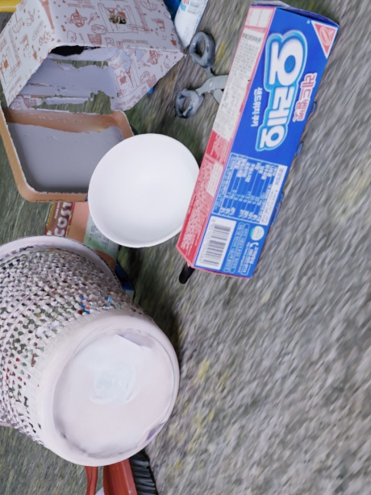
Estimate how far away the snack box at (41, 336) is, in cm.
97.3
